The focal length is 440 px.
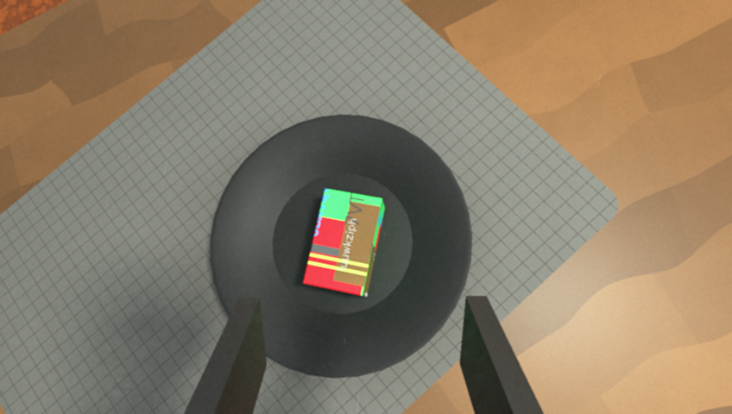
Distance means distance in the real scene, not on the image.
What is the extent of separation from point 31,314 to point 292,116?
0.771ft

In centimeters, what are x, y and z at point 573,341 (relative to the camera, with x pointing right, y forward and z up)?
(12.9, 27.1, -8.4)

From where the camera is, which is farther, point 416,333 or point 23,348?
point 23,348

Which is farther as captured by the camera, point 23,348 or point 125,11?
point 125,11

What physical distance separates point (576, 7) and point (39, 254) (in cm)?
43.6

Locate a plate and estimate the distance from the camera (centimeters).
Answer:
(283, 230), 30.2 centimeters

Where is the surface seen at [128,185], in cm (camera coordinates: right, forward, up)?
(-17.8, 32.7, 1.6)

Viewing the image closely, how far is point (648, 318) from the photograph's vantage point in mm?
269

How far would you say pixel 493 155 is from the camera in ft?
0.990

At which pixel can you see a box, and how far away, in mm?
[344,242], 267 mm

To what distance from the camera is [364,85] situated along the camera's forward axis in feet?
1.064

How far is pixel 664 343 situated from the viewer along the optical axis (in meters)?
0.265

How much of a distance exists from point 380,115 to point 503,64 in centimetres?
9.7

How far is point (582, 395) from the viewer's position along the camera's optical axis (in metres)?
0.264

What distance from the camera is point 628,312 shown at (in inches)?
10.67

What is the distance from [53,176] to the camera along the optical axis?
33.6 cm

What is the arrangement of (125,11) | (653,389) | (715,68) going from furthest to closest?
(125,11), (715,68), (653,389)

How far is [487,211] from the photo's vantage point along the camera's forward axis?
0.964 ft

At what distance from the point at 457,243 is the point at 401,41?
16.1 centimetres
